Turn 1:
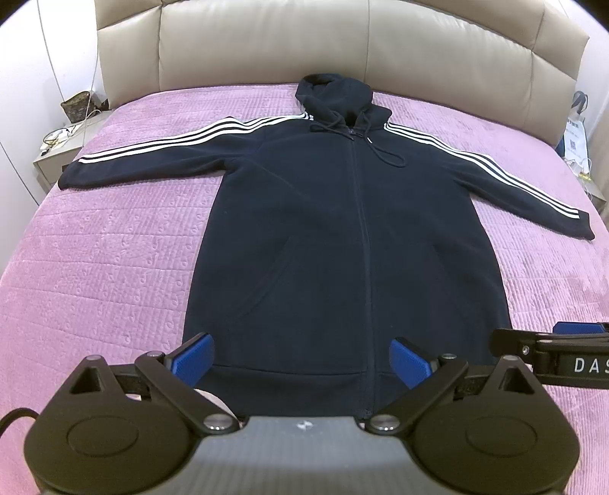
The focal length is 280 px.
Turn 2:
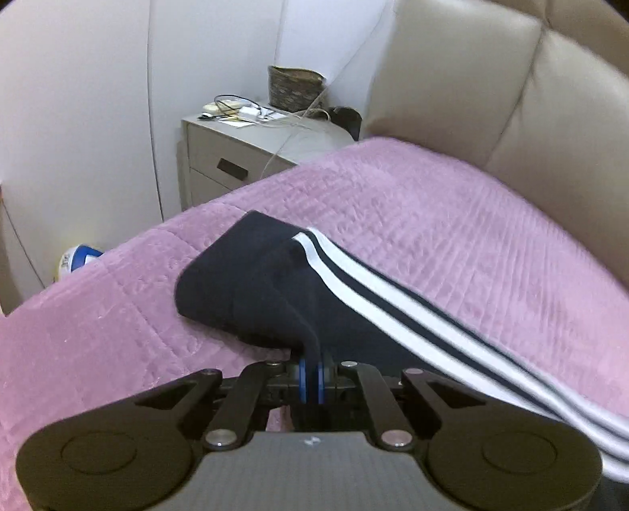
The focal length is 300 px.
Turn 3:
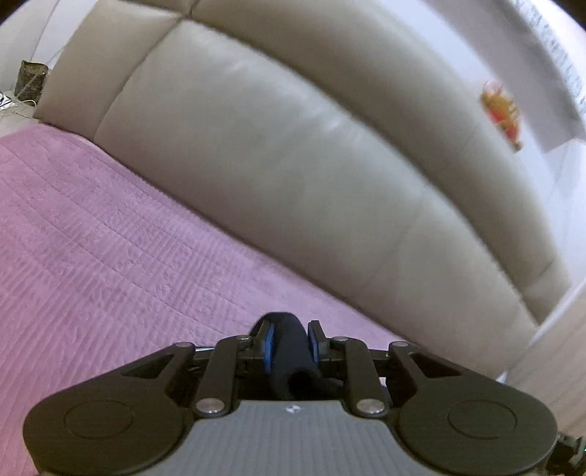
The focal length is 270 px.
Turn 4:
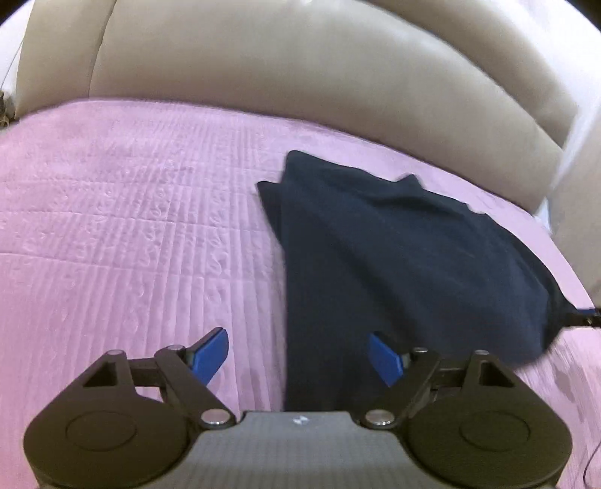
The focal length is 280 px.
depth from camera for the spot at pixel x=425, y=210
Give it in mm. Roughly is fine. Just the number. 350
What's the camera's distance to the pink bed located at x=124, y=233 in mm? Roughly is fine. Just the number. 216
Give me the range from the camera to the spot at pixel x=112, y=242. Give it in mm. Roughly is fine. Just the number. 205
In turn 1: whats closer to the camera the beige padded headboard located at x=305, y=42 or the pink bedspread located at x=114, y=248 pink bedspread
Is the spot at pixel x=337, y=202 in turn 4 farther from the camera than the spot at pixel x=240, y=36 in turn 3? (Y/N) N.
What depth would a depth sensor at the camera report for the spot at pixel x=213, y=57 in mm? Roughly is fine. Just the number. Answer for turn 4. 429
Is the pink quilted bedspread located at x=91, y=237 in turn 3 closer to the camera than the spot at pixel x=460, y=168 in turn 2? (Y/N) Y.
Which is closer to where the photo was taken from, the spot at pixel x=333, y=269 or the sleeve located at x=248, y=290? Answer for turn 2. sleeve located at x=248, y=290
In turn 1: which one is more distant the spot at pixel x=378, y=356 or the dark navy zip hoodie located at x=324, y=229 dark navy zip hoodie located at x=324, y=229
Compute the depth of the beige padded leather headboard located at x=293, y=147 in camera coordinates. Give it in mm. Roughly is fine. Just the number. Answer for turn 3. 484
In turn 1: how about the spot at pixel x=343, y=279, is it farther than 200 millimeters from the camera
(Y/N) Y.
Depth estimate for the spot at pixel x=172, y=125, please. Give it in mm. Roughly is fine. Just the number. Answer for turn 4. 388
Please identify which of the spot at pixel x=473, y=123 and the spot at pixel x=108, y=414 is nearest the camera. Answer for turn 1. spot at pixel x=108, y=414
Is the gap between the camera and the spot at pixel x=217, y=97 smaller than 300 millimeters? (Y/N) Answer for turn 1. N.
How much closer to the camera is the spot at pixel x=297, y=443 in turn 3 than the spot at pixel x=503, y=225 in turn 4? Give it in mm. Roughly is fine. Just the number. 473
